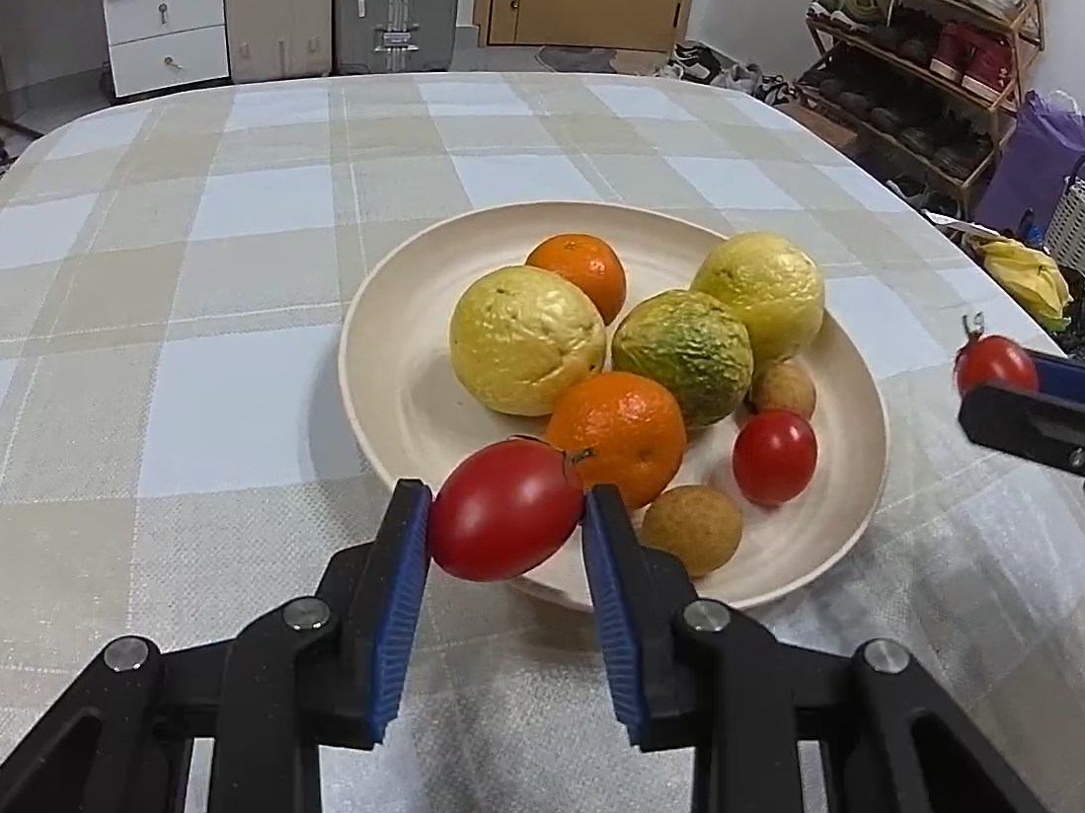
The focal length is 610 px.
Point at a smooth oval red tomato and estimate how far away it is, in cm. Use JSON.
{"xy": [503, 513], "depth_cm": 11.0}
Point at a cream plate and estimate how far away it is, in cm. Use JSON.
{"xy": [415, 419], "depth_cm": 19.7}
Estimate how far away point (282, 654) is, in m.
0.07
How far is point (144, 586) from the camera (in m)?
0.14
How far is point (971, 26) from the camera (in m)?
1.09
